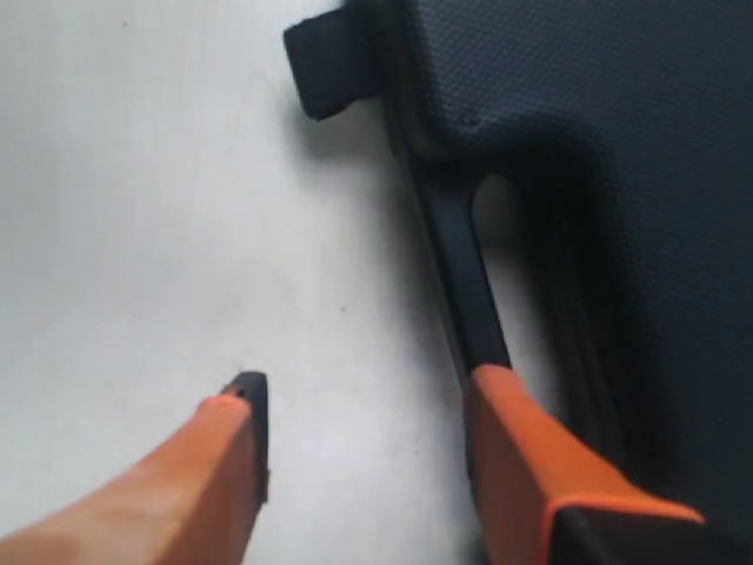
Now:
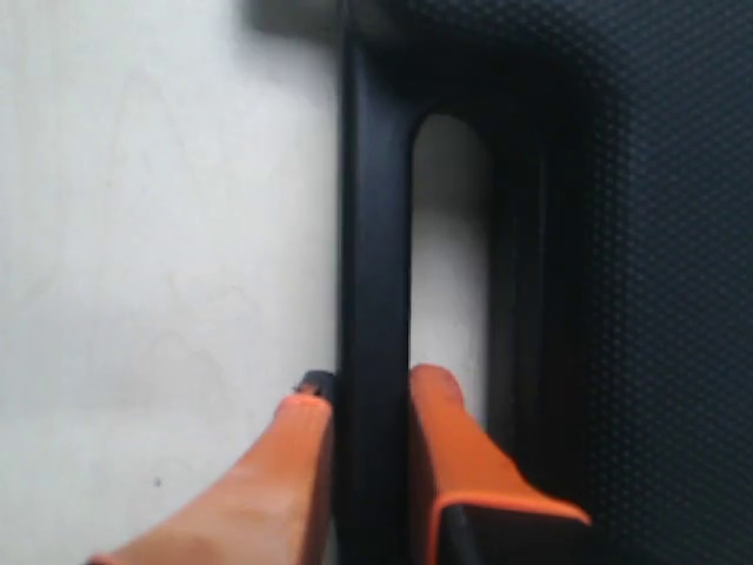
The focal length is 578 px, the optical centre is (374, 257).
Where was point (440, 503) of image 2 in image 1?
on the gripper
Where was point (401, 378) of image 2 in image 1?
on the gripper
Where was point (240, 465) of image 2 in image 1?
on the gripper
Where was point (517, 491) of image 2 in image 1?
on the gripper
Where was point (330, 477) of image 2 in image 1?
on the gripper
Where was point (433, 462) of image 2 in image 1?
on the gripper
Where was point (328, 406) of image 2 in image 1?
on the gripper
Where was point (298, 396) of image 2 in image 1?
on the gripper
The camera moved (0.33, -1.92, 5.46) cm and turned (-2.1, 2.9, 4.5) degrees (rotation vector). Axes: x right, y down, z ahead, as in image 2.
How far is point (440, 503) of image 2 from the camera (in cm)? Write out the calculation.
In image 1: it moves with the camera, so can't triangulate
Estimated depth ≈ 7.3 cm
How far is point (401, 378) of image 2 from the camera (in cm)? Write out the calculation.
In image 1: it moves with the camera, so can't triangulate
Estimated depth ≈ 10.9 cm
